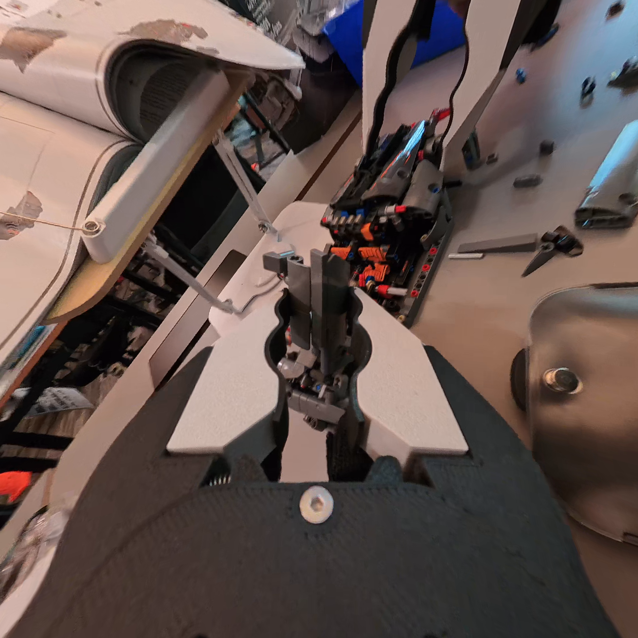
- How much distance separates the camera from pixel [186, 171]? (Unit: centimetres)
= 24.0
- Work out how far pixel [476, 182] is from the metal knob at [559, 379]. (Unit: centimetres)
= 18.5
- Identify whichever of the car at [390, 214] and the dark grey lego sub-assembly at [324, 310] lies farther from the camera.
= car
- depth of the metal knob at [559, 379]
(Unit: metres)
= 0.124
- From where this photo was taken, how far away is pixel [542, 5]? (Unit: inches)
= 5.3
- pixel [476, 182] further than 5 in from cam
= Yes
